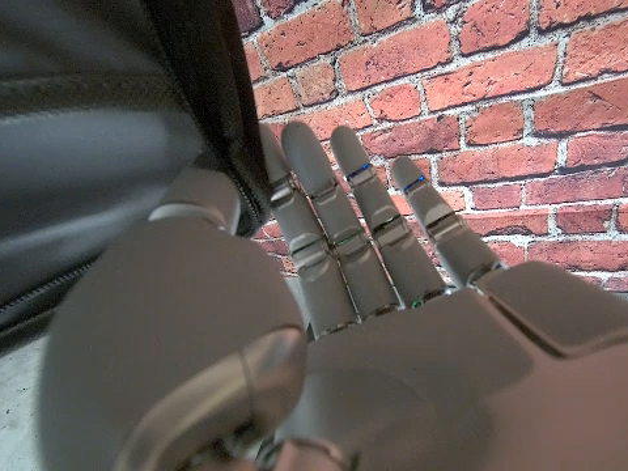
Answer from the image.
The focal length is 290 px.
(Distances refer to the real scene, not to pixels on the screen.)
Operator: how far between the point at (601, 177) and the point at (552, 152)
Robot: approximately 9.2 centimetres
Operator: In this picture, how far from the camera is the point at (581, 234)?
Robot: approximately 49.8 centimetres
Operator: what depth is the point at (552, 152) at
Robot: approximately 43.6 centimetres
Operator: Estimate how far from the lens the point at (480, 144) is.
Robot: approximately 48.5 centimetres
